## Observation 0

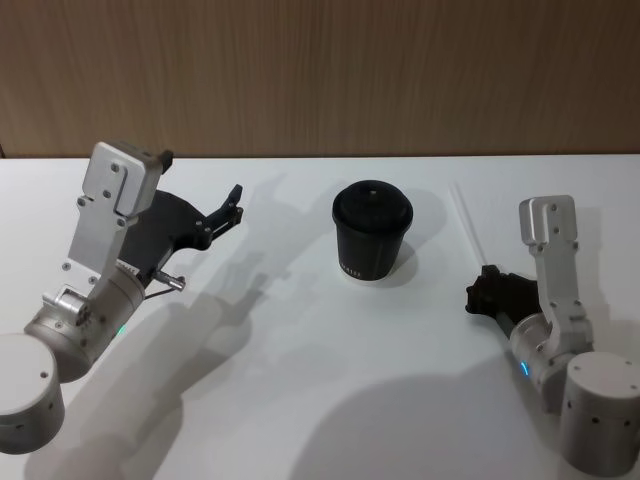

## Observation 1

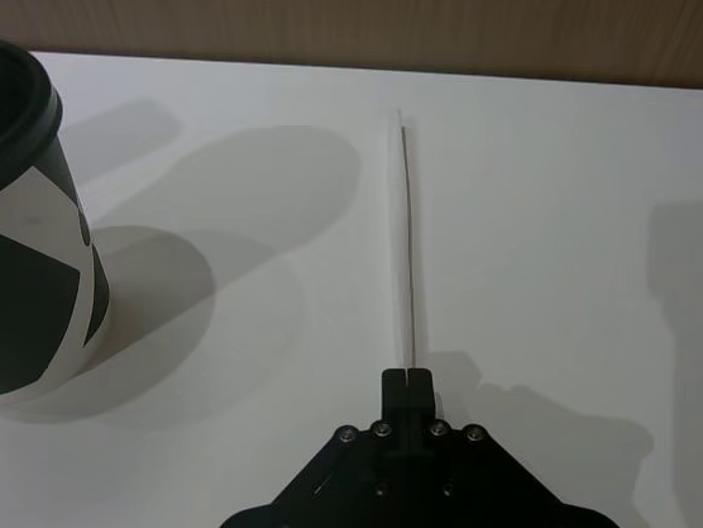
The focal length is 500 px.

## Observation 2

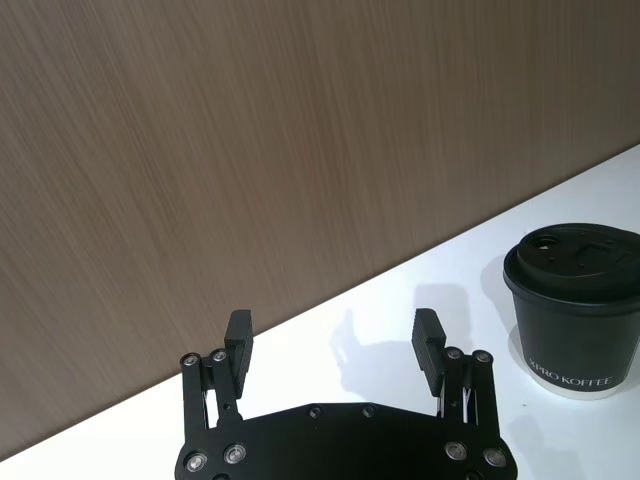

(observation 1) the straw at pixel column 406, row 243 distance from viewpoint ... 0.23 m
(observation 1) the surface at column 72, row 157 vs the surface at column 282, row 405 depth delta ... 0.09 m
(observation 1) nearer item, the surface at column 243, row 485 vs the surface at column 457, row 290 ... The surface at column 243, row 485
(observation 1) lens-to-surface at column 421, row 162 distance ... 0.27 m
